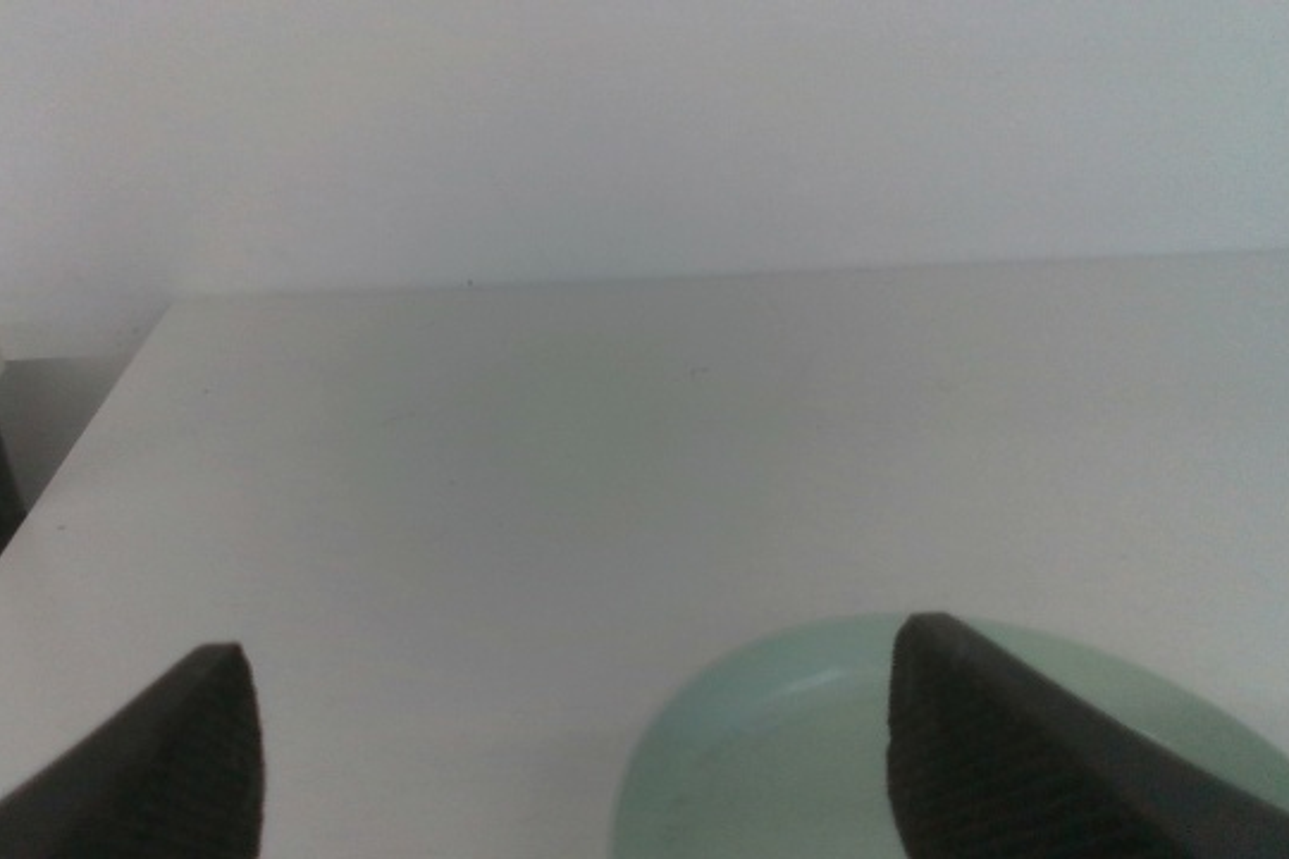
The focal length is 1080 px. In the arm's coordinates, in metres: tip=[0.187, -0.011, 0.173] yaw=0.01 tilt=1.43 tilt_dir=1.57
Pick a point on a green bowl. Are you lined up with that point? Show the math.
Green bowl: at (812, 752)
Spot straight below the gripper: below the picture
Error right in the picture ≈ 0.074 m
Error up in the picture ≈ 0.140 m
Picture right, in the arm's axes = (cos(yaw), sin(yaw)) = (cos(0.01), sin(0.01)) = (1.000, 0.010)
Picture up, in the arm's axes = (-sin(yaw), cos(yaw)) = (-0.010, 1.000)
Move = error right × picture right + error up × picture up = 0.074 × (1.000, 0.010) + 0.140 × (-0.010, 1.000) = (0.073, 0.141) m
New position = tip + move = (0.187, -0.011) + (0.073, 0.141) = (0.260, 0.130) m
Distance to move = √(0.073² + 0.141²) = 0.159 m
Lined up (within 0.02 m)? 0.159 ≥ 0.02, so no
